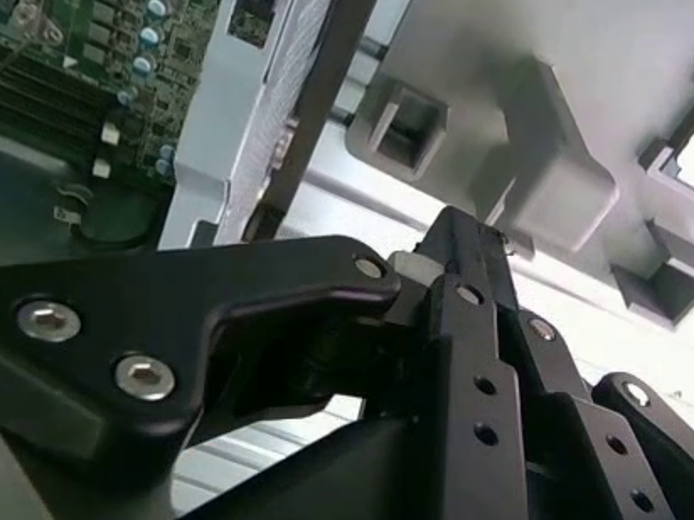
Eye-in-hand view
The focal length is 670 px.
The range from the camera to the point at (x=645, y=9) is 12 inches.
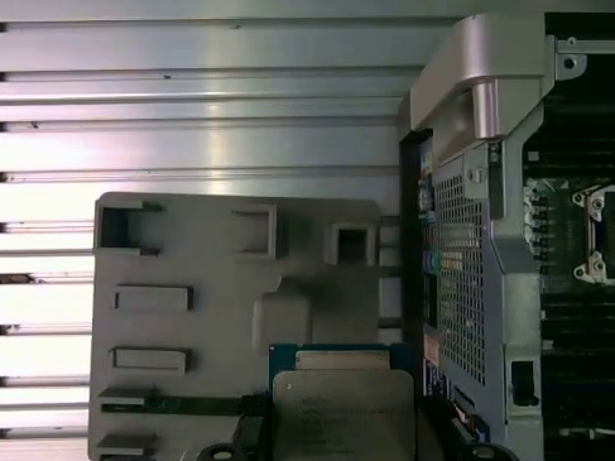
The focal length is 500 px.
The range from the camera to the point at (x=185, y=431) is 15 inches.
